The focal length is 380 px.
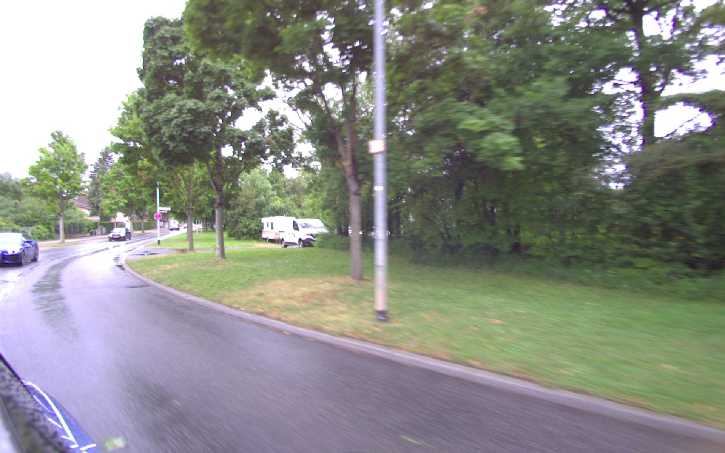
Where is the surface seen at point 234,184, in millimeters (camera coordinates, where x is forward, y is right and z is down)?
(16842, -5486, -1773)

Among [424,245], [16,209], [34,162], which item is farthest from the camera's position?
[16,209]

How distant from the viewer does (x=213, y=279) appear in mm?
10045

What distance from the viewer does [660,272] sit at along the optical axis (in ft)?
26.8

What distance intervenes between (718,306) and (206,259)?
49.5 ft

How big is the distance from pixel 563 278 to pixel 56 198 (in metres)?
41.5

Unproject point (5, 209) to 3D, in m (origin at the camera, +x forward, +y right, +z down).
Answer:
(39.55, -36.86, -1.57)

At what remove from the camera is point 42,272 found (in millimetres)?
13740

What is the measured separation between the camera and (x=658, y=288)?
300 inches

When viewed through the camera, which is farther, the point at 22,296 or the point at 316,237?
the point at 316,237

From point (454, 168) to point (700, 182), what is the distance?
541 cm

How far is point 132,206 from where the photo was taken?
6182cm

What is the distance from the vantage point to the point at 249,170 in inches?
704

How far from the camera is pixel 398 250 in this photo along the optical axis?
1522 cm

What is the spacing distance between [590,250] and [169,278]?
11.5 meters

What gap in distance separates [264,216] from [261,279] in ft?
97.3

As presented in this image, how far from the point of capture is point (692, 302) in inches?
250

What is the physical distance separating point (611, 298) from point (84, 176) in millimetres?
42666

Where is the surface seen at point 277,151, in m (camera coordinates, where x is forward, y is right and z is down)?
(14.12, -2.99, -2.68)

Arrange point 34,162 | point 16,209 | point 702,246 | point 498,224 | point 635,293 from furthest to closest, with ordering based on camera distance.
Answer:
1. point 16,209
2. point 34,162
3. point 498,224
4. point 702,246
5. point 635,293

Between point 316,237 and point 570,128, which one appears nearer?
point 570,128

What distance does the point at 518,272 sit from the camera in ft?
33.6

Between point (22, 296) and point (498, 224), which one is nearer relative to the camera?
point (22, 296)
